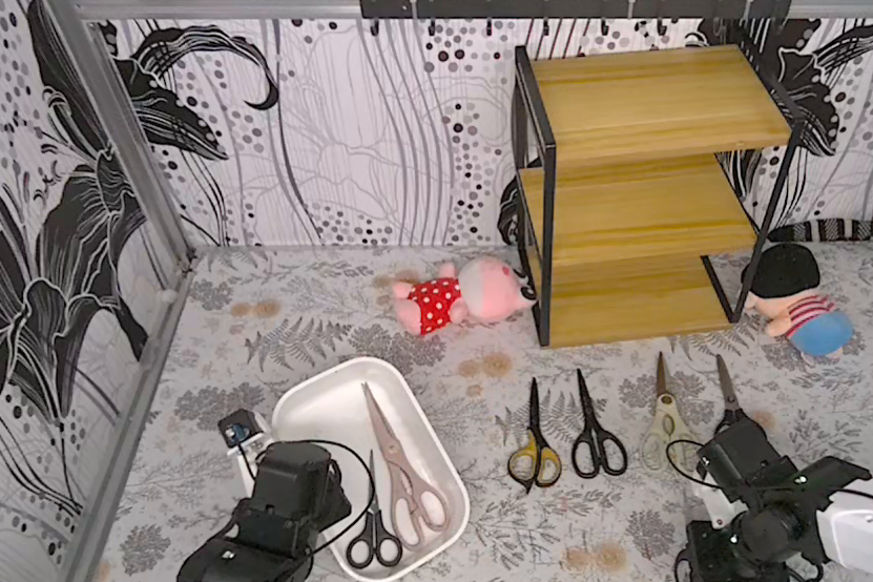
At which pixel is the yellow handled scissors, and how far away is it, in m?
(538, 464), 0.980 m
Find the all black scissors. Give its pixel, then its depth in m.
(597, 449), 1.001 m
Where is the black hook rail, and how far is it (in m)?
(370, 8), 0.925 m
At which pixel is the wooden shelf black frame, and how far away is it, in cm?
(648, 183), 109.3 cm
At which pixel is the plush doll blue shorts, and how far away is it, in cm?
(784, 279), 108.8 cm
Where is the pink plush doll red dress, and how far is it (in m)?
(483, 289), 1.096 m
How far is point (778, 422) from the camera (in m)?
1.03
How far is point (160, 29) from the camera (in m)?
0.98
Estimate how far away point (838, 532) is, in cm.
60.6
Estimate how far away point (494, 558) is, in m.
0.92
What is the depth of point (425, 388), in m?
1.07
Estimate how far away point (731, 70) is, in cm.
98.2
